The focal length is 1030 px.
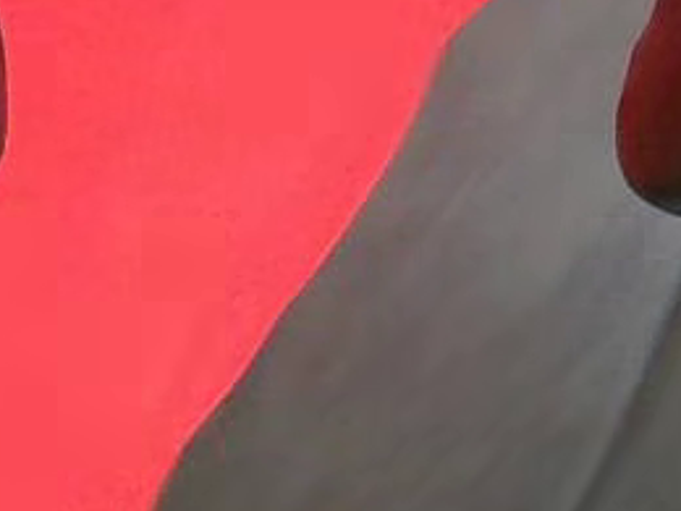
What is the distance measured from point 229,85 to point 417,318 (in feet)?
0.575

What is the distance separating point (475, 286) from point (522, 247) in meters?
0.021

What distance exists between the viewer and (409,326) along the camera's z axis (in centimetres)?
37.1

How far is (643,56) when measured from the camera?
0.103 metres

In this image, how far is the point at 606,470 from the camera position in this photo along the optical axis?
0.477 meters

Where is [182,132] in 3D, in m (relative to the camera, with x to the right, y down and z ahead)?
(-0.033, -0.026, 0.212)

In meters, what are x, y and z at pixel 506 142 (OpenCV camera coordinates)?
(0.053, -0.037, 0.343)

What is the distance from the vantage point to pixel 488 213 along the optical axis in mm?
356

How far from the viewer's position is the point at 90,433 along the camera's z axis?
9.52 inches

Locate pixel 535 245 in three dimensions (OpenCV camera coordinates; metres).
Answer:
(0.067, -0.004, 0.375)

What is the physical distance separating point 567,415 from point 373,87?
243 millimetres

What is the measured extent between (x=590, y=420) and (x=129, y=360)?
0.266 m

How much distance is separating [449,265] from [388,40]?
0.142 metres

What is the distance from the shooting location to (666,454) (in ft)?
1.569

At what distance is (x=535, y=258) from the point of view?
379 millimetres

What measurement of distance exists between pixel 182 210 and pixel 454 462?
0.785 ft

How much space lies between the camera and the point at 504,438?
43.2 centimetres

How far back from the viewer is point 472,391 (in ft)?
1.330
